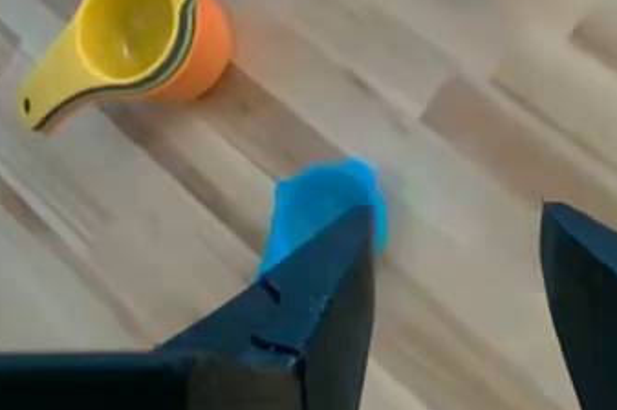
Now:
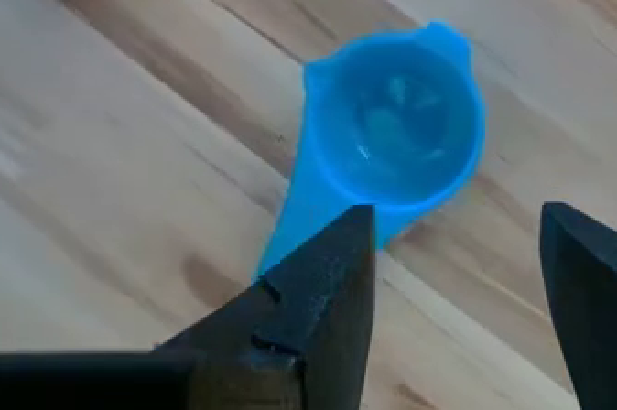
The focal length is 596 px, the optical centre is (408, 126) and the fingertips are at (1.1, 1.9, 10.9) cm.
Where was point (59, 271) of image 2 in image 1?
[101, 325]
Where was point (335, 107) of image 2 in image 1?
[293, 209]
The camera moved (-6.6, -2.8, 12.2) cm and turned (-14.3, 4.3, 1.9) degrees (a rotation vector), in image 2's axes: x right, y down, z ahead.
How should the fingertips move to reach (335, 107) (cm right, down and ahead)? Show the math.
Same point in image 1: (293, 209)
Lens distortion: small
Corrected for the turn = (293, 209) rotated by (14.3, -4.3, -1.9) degrees = (247, 64)
Parallax in x = 247 - 335 = -88 px
Pixels from centre = 247 - 408 = -161 px
Depth = (focal length * move right - pixels from centre * move ahead) / parallax = (596 * (-6.6) - (-161) * 12.2) / (-88) = (-3933.6 - (-1964.2)) / (-88) = -1969.4 / (-88) = 22.4 cm
Right of the camera = (x - centre x) * depth / focal length = (335 - 408) * 22.4 / 596 = -2.7 cm
Down from the camera = (y - centre y) * depth / focal length = (107 - 126) * 22.4 / 596 = -0.7 cm
From the fingertips = (right, down, depth) - fingertips = (-2.7, -0.7, 22.4) - (1.1, 1.9, 10.9) = (-3.8, -2.6, 11.5) cm
Would the fingertips close on that exact spot? no
